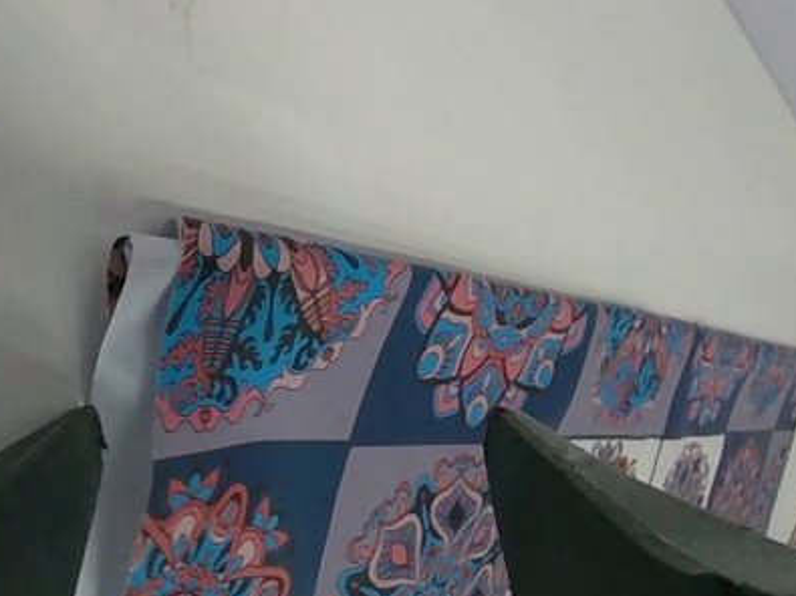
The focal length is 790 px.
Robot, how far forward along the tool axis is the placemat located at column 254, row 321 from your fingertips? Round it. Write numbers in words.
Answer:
three centimetres
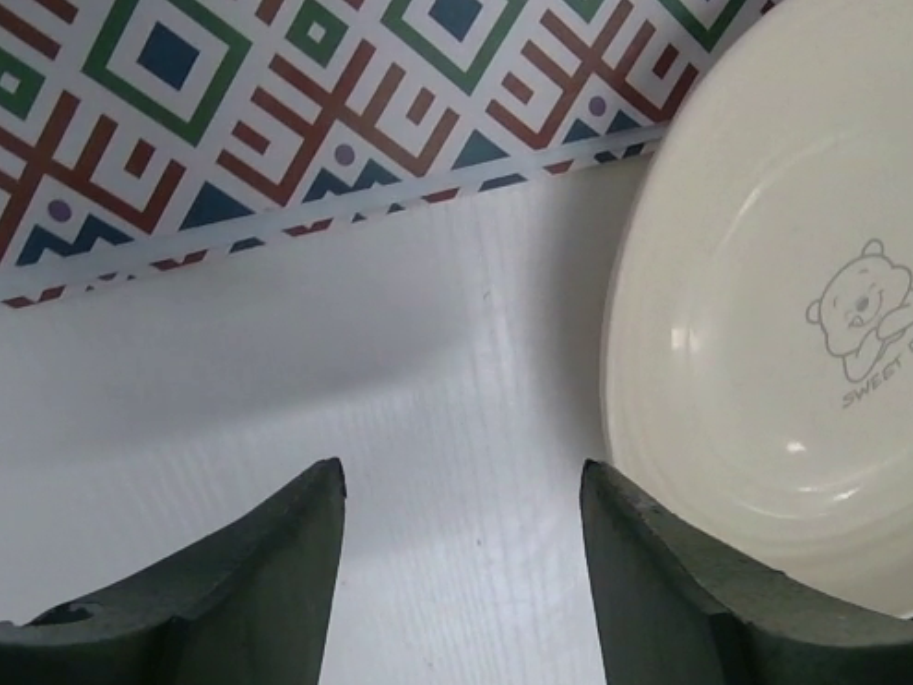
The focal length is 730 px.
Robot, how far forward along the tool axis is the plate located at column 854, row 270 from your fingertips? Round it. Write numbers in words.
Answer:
eight centimetres
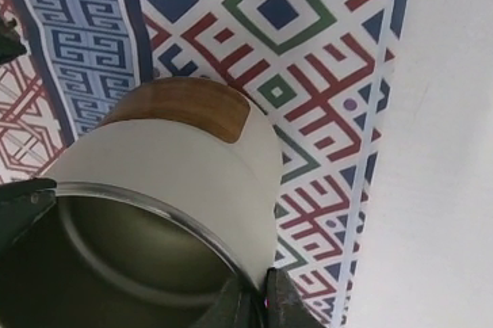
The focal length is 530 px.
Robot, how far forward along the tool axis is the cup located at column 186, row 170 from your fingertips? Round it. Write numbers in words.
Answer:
one centimetre
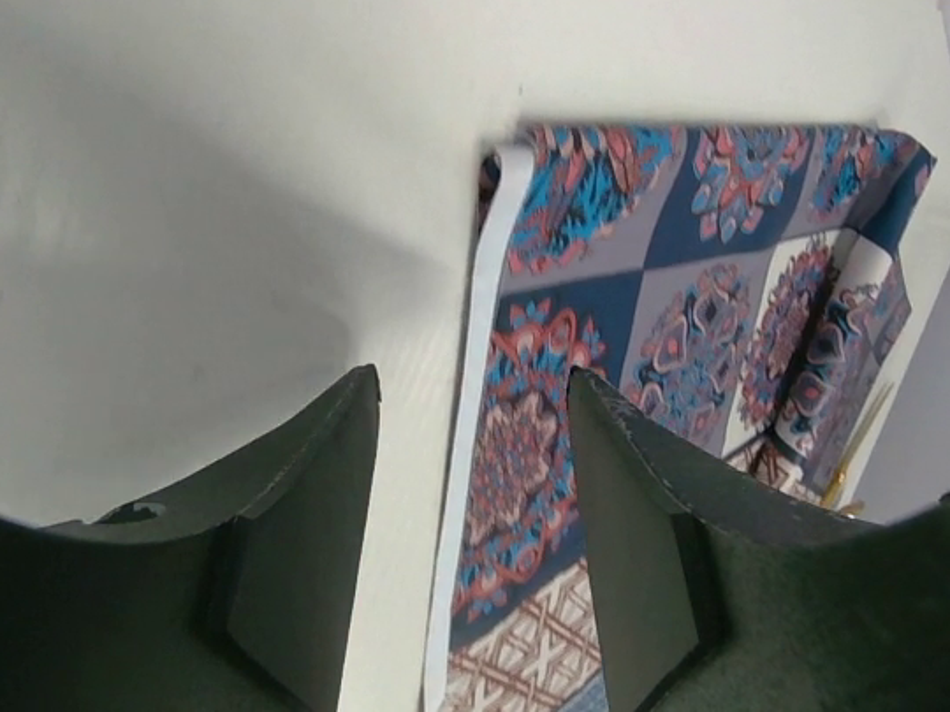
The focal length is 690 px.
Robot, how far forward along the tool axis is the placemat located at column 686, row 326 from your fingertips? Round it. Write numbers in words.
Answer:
eight centimetres
